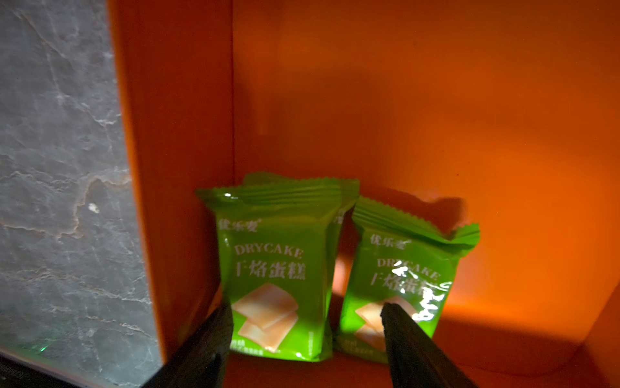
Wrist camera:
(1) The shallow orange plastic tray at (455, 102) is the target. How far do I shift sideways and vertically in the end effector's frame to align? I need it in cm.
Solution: 6.1 right, 7.8 up
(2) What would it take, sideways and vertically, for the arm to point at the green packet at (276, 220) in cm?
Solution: 1.2 left, 4.2 up
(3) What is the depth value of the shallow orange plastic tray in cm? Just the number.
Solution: 9.0
